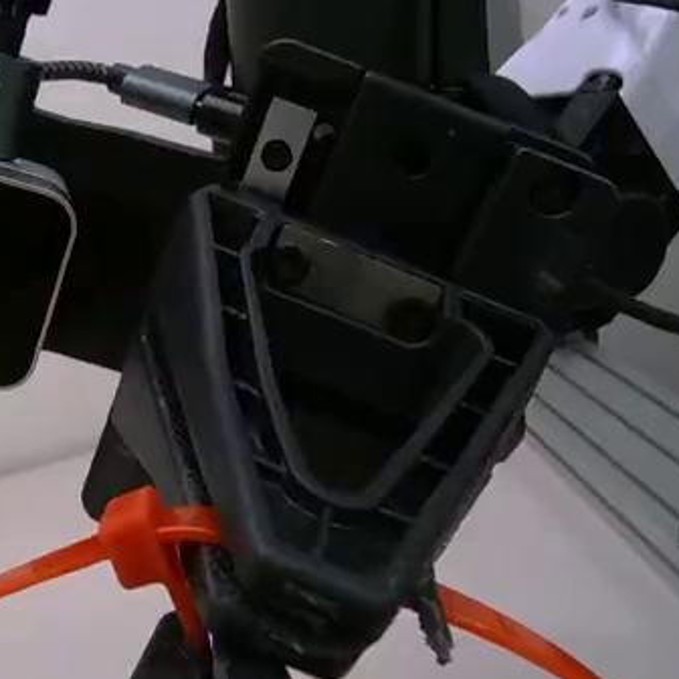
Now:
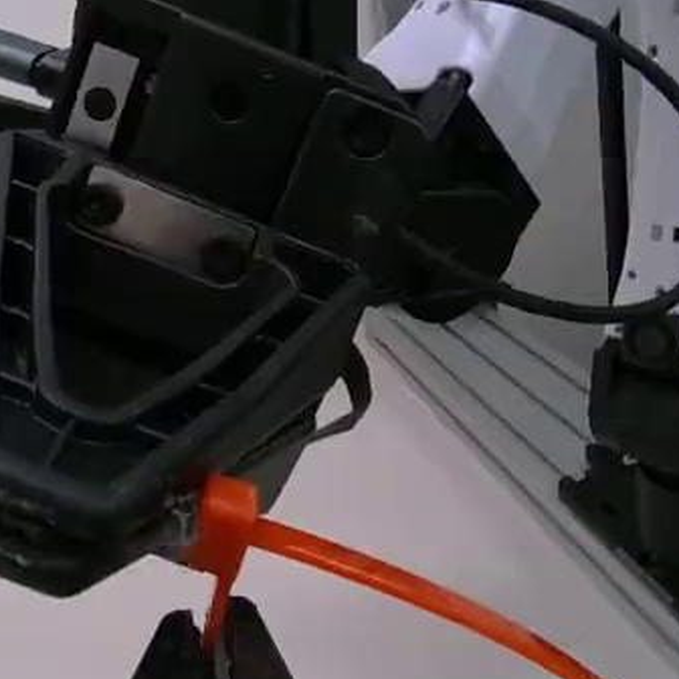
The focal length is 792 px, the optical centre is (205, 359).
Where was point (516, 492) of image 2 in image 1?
[632, 540]
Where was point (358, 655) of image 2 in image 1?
out of view
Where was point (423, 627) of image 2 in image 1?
[533, 678]
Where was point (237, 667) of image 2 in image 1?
on the gripper
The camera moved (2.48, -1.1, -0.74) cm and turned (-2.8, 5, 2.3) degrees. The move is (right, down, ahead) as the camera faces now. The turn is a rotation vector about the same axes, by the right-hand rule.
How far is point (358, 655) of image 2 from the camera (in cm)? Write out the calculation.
In image 1: out of view, so can't triangulate
Depth ≈ 52.9 cm
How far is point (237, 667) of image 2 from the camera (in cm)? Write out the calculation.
In image 1: it moves with the camera, so can't triangulate
Depth ≈ 7.4 cm
